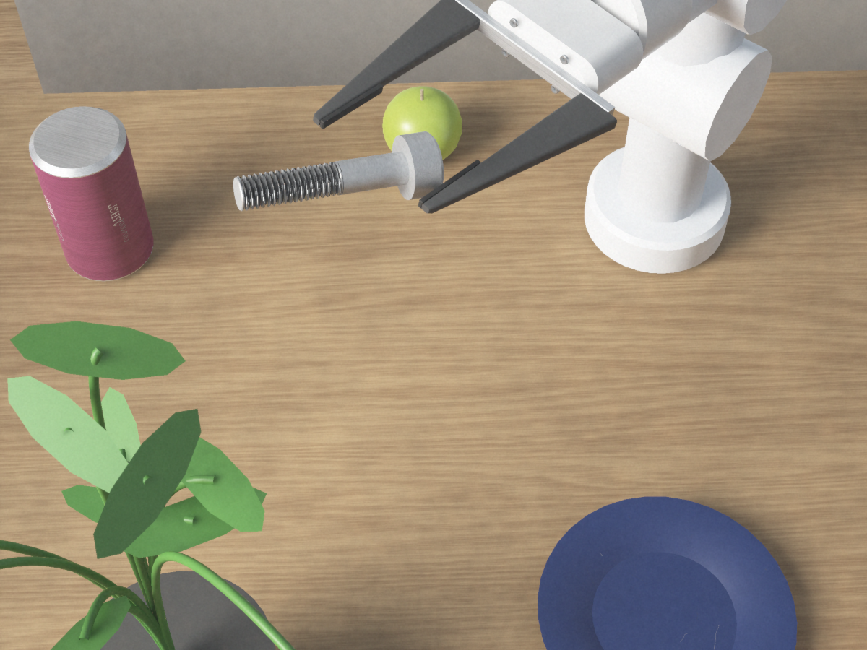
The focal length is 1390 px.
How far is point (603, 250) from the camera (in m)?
1.034
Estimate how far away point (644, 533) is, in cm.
89.3
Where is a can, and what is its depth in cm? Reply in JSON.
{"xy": [92, 192], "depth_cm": 94.3}
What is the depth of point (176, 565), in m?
0.890
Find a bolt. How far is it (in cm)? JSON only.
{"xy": [350, 176], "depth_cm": 62.9}
